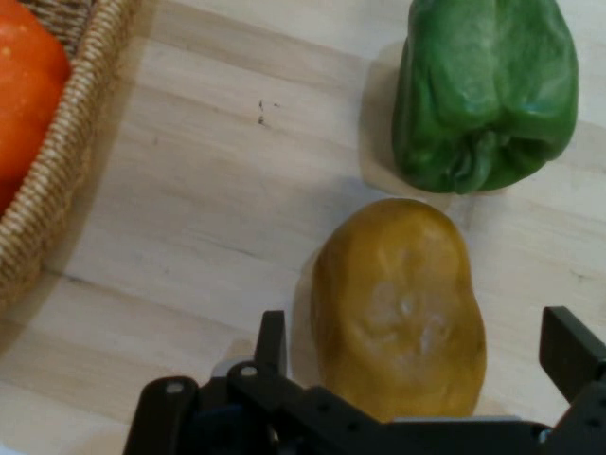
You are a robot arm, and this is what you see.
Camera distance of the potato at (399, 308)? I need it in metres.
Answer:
approx. 0.193 m
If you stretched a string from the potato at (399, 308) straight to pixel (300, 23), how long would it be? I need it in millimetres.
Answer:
approx. 161 mm
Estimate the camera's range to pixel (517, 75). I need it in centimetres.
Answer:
approx. 21.1 cm
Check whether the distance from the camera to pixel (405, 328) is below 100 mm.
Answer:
no
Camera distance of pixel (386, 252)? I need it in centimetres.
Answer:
approx. 20.1 cm
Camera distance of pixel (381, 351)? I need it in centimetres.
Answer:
approx. 18.8 cm
